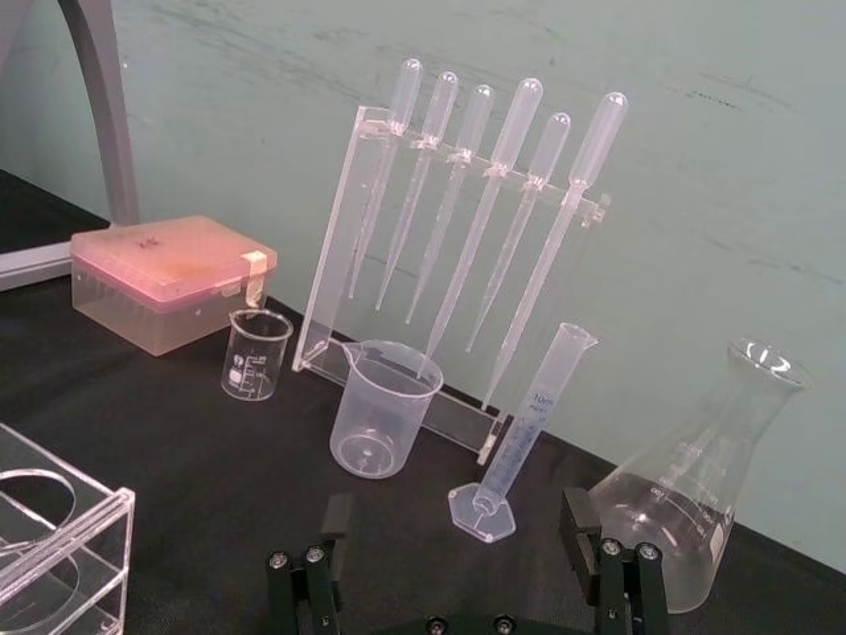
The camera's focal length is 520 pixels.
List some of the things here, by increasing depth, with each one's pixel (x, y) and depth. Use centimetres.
glass erlenmeyer flask: [678, 495]; 26.4 cm
plastic transfer pipette: [528, 97]; 28.3 cm
plastic transfer pipette: [595, 147]; 29.2 cm
plastic transfer pipette: [553, 139]; 29.5 cm
plastic transfer pipette: [446, 87]; 30.1 cm
clear plastic beaker: [390, 388]; 30.7 cm
plastic transfer pipette: [475, 122]; 30.9 cm
plastic transfer pipette: [484, 511]; 30.9 cm
plastic transfer pipette: [406, 89]; 31.0 cm
clear plastic beaker: [258, 339]; 31.5 cm
pink plastic box: [164, 286]; 32.3 cm
grey metal frame: [90, 23]; 32.9 cm
clear acrylic rack: [381, 158]; 33.7 cm
clear acrylic pipette stand: [331, 318]; 39.5 cm

